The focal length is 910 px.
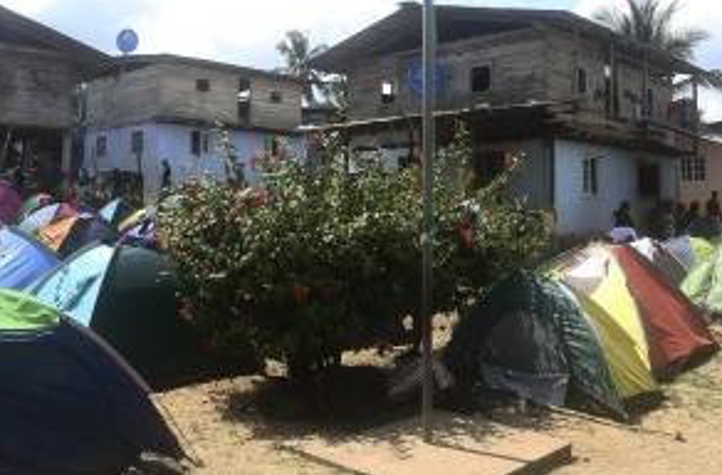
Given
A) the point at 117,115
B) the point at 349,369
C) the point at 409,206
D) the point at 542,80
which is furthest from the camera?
the point at 117,115

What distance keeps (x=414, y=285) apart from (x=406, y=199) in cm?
71

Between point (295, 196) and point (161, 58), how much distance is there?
26131 millimetres

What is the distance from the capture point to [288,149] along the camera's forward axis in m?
7.67

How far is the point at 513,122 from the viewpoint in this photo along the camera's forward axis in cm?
2131

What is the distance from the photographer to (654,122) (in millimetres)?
25602

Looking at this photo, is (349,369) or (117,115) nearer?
(349,369)

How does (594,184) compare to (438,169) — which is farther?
(594,184)

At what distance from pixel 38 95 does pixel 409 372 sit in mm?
23015

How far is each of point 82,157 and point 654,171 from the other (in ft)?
73.9

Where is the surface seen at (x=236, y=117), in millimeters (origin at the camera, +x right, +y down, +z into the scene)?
(-4668, -4509, 33851)

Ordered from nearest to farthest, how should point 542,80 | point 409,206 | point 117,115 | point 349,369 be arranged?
point 409,206 < point 349,369 < point 542,80 < point 117,115

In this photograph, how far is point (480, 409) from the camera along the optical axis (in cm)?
777

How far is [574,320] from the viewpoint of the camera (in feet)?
26.3

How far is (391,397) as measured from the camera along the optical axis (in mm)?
7913

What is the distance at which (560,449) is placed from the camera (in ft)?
21.1

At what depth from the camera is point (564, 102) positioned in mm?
21268

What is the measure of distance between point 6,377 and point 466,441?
3100 mm

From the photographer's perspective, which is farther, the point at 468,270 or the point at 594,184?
the point at 594,184

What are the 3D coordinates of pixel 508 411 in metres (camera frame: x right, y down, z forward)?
(1.22, 1.42, 7.74)

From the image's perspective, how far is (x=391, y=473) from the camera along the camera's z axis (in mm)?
5859

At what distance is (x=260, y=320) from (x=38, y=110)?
76.2 feet

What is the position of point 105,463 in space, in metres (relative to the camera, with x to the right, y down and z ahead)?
(-1.59, 1.39, 5.85)
